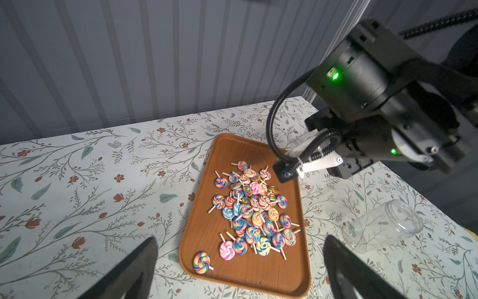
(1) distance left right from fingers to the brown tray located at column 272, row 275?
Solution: That's 5.6 cm to the right.
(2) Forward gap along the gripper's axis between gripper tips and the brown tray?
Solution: Approximately 9.6 cm.
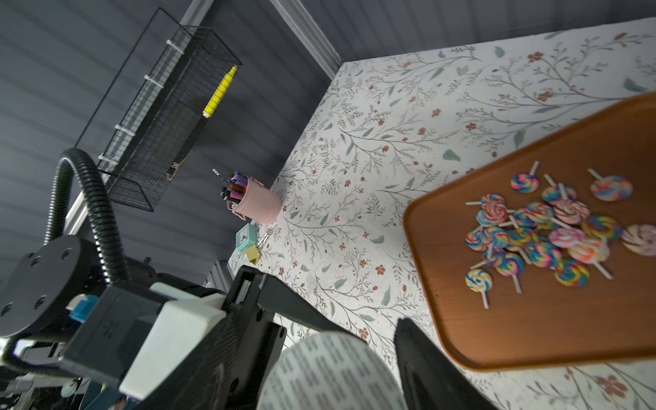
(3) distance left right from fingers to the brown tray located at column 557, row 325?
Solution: That's 24.1 cm to the right.
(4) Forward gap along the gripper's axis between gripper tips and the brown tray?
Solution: Approximately 9.5 cm.
